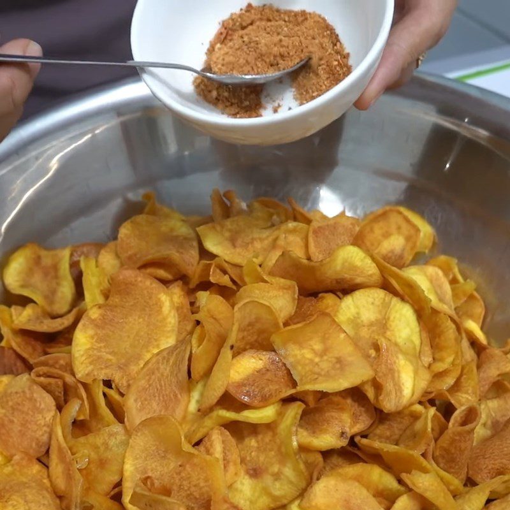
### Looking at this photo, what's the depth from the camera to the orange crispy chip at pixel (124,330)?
Roughly 0.422 meters

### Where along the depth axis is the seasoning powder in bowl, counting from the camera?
Roughly 0.366 meters

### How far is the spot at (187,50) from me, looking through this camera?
Roughly 0.383 meters

